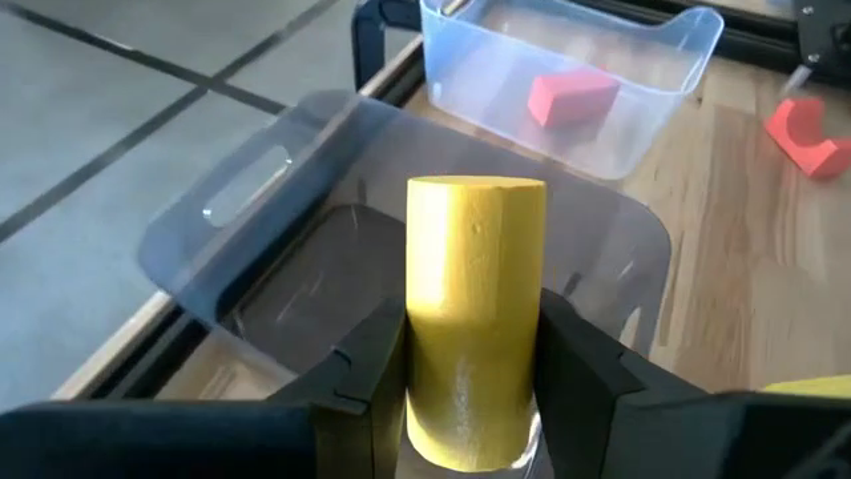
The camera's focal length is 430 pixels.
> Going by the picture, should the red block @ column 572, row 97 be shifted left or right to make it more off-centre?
right
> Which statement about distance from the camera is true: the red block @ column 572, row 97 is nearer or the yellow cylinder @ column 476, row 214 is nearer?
the yellow cylinder is nearer
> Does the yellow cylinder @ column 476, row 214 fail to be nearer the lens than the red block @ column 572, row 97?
no
